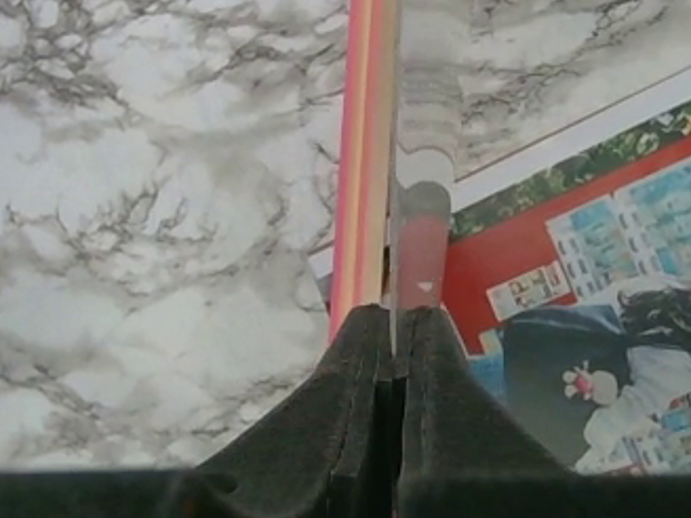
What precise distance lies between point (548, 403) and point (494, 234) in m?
0.092

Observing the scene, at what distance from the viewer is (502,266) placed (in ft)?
1.423

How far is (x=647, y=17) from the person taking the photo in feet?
1.292

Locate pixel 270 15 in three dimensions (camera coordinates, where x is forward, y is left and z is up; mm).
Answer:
(512, 46, 151)

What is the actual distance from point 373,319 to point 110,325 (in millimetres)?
486

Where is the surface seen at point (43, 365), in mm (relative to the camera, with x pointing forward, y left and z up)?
(627, 216, -76)

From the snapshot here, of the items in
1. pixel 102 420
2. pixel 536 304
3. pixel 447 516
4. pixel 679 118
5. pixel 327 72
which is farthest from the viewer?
pixel 102 420

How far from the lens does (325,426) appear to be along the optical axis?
0.092 metres

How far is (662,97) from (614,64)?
3.1 centimetres

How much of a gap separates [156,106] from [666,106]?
0.332 m

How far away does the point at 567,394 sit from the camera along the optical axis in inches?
16.39

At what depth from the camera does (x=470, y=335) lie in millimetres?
444

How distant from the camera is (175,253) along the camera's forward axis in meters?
0.558

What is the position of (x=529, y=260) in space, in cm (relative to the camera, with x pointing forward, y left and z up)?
(42.6, -9.6, 0.0)

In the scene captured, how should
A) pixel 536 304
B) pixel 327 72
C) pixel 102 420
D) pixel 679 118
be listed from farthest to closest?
1. pixel 102 420
2. pixel 327 72
3. pixel 536 304
4. pixel 679 118

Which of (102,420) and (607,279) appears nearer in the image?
(607,279)

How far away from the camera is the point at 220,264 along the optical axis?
1.769 ft

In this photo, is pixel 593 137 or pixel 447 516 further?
pixel 593 137

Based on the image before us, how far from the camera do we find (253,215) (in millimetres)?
524

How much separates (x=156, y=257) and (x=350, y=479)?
0.506 meters

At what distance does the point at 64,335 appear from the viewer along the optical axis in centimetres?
61.4

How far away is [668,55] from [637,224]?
85 millimetres
